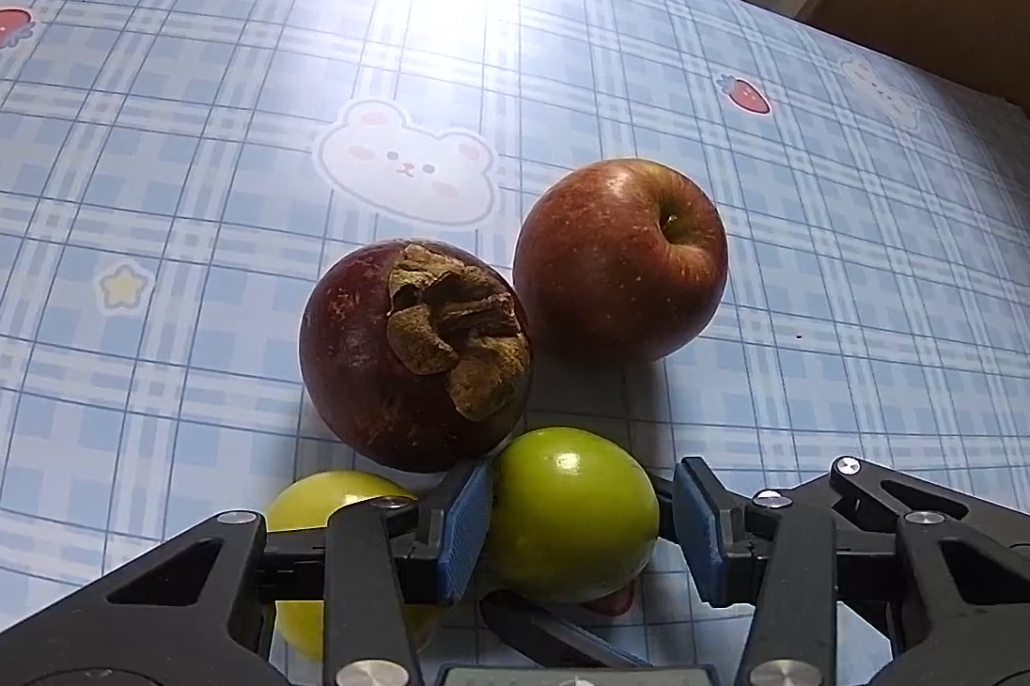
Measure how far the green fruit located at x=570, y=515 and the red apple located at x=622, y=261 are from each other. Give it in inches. Roughly 2.8 in
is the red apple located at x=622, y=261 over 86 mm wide No
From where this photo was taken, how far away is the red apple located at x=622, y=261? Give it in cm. Roughly 18.6 cm
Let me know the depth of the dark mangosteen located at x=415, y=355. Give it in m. Roughly 0.149 m
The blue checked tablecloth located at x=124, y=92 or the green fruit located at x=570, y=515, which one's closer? The green fruit
